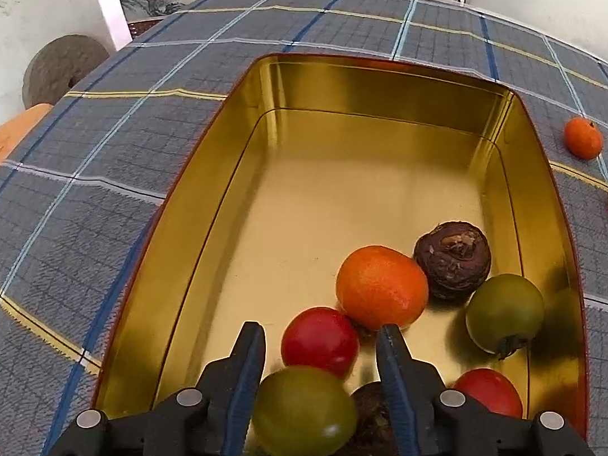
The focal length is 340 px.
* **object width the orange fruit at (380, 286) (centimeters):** 3.8
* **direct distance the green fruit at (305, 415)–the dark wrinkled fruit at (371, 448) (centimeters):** 3.1
